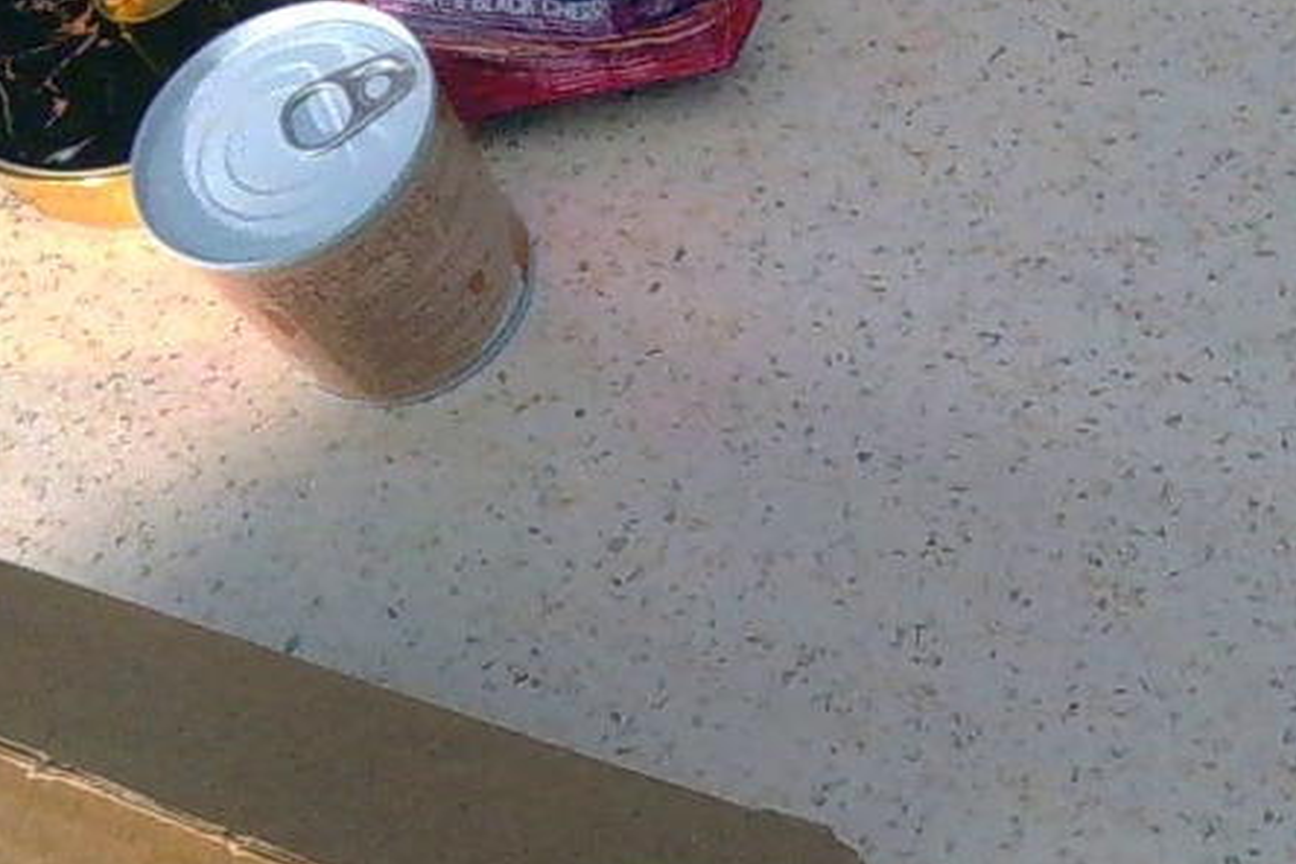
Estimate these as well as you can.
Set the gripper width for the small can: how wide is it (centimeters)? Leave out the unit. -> 6.5
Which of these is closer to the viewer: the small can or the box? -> box
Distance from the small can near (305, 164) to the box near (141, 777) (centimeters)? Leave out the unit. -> 20.2
